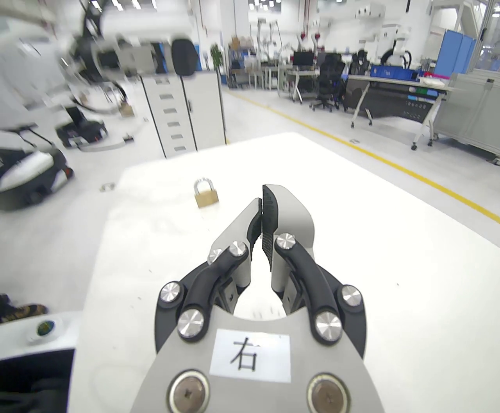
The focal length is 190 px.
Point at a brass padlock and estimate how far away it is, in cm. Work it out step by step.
Location: (205, 198)
Edges: (195, 195), (214, 188)
Span in the image = √((214 − 195)² + (195 − 188)²) = 20 px
Real span ≈ 4.1 cm
Depth = focal length × real span / span in the image = 190 × 4.1 / 20 = 38.9 cm
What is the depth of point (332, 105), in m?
4.010
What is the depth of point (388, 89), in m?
2.397
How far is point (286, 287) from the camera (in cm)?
8.5
